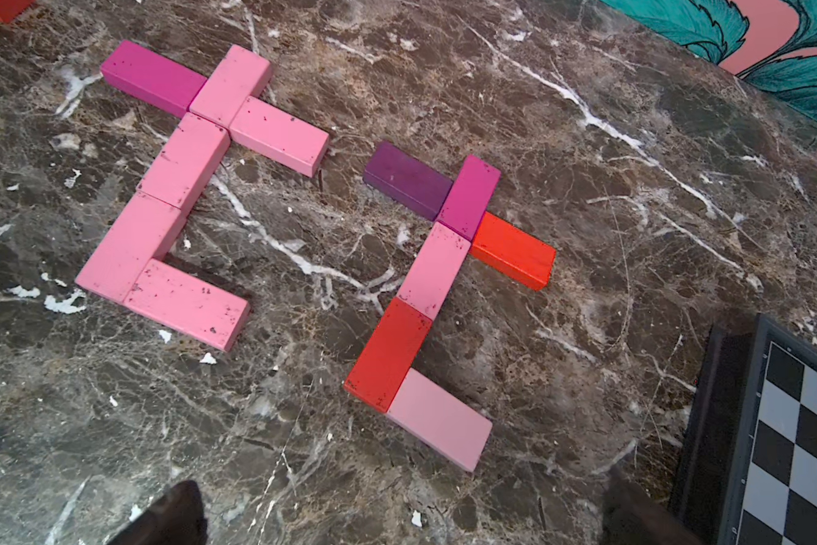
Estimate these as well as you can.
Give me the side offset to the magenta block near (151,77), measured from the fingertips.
left 17.0 centimeters
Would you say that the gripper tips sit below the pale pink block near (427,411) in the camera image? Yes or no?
yes
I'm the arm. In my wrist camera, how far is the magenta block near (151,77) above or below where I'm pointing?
up 6.9 centimeters
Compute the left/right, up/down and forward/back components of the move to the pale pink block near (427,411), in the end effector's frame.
right 1.5 centimeters, down 9.6 centimeters, forward 12.2 centimeters
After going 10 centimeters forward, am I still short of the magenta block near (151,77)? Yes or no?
yes
